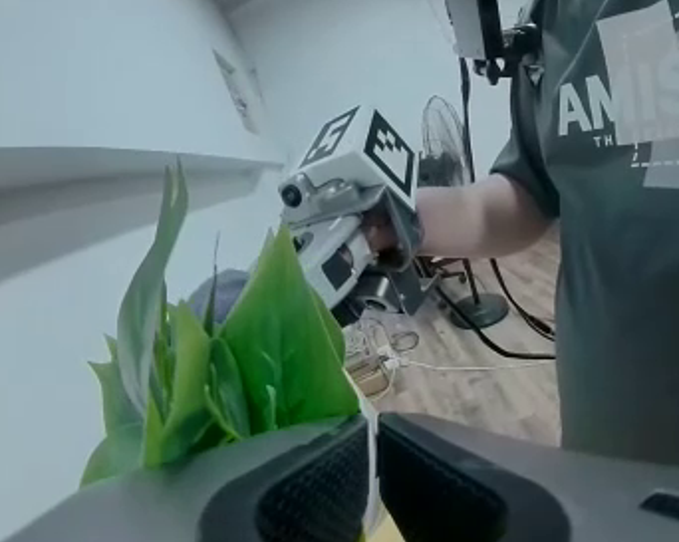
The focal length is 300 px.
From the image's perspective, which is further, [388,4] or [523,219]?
[388,4]

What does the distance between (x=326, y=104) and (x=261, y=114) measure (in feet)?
1.895

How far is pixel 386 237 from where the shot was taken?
0.685ft

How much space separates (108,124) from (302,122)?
219.2cm

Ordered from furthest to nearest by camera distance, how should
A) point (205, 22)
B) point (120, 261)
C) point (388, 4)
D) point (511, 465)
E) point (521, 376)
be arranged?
point (388, 4) → point (205, 22) → point (521, 376) → point (120, 261) → point (511, 465)

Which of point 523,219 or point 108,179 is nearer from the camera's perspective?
point 523,219

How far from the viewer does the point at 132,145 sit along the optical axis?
0.622 m

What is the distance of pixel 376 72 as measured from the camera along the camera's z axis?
2.309m

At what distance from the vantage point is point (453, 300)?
2.314 meters

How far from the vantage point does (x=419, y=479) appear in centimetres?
7.5

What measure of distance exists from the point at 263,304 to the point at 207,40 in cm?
216.5

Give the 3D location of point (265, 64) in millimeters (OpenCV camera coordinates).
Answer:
(-694, -1842, 2354)

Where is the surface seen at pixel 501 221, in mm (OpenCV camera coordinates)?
(176, -55, 296)

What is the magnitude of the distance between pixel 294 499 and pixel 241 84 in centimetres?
256.2

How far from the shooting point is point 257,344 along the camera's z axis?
10.5 centimetres

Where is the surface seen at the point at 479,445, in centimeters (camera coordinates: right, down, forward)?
(3.8, 4.9, 7.0)

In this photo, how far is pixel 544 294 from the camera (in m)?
1.902

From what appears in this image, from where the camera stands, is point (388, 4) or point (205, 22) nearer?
point (205, 22)

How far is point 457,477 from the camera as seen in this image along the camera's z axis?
6.1 cm

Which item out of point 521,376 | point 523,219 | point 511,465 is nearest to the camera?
point 511,465

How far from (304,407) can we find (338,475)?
28mm

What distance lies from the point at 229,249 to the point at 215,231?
10.4 cm

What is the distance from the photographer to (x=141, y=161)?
2.442 feet
